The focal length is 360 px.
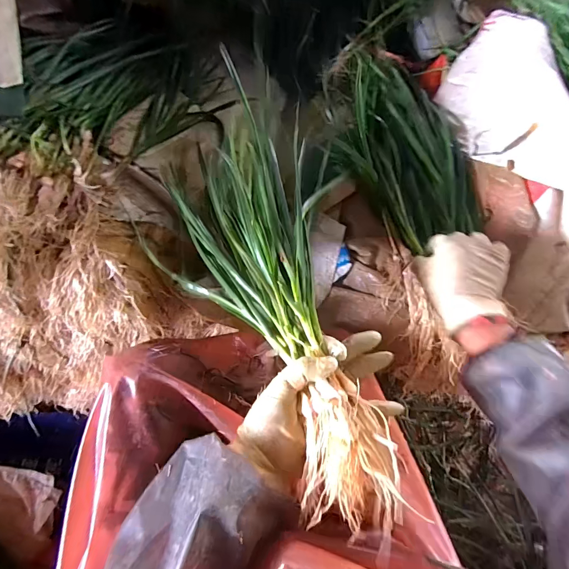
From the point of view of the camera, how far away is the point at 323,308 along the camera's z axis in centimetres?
57.6

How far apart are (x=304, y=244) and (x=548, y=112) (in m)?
0.37

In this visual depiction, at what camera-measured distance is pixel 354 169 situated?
1.807ft

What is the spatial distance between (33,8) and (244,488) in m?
0.87

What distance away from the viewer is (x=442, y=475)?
0.71 m

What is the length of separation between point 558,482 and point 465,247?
0.732 ft

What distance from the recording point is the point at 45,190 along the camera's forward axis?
0.45 m

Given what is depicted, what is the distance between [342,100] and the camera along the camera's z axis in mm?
689

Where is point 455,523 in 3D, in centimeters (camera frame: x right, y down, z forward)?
(31.3, 43.7, 66.2)

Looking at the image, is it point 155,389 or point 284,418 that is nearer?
point 284,418

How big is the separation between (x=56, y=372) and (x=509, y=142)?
72.1 cm

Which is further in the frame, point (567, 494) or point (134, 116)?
point (134, 116)

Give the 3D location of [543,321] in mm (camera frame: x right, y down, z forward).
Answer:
(322, 46, 450)

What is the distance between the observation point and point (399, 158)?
527mm

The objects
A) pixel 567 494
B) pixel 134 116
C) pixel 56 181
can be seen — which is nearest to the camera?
pixel 567 494

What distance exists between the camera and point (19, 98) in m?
0.48

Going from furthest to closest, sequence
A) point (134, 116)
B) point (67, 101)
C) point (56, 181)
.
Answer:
point (134, 116) > point (67, 101) > point (56, 181)

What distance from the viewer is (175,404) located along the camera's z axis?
385 mm

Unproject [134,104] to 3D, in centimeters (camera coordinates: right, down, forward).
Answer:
(-23.3, -27.9, 56.1)

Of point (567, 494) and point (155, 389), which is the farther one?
point (155, 389)

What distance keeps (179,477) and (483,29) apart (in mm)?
736

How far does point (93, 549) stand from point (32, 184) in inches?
16.05

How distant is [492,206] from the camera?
48.8 cm
